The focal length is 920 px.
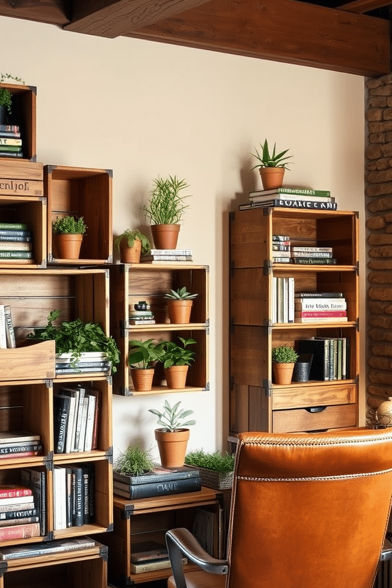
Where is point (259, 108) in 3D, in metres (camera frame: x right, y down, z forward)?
(0.31, -0.92, 4.59)

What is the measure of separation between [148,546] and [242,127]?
2.04 m

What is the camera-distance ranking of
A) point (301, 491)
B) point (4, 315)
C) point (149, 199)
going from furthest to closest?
point (149, 199), point (4, 315), point (301, 491)

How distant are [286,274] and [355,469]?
80.4 inches

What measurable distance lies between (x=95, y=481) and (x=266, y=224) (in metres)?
1.41

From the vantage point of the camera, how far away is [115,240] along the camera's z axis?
13.4 ft

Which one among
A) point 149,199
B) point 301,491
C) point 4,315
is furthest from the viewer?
point 149,199

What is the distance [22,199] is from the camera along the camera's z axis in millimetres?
3501

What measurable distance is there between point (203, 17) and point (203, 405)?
1.79 metres

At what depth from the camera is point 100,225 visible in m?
3.85

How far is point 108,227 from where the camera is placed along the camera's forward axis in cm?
379

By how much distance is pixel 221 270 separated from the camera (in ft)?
14.7

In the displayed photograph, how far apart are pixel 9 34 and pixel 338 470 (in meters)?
2.33

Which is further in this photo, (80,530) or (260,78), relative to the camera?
(260,78)

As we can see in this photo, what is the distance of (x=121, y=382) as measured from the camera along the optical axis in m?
3.94

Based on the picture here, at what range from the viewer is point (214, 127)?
175 inches

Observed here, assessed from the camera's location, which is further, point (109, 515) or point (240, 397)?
point (240, 397)

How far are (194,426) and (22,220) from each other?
132 centimetres

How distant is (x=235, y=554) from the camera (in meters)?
2.66

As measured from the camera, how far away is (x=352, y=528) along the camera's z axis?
2707 millimetres

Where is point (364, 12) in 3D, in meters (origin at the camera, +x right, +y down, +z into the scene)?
(0.87, -1.45, 4.80)

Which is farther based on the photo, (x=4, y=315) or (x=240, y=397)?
(x=240, y=397)

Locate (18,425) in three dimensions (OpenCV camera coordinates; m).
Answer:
(-0.74, 0.54, 3.81)
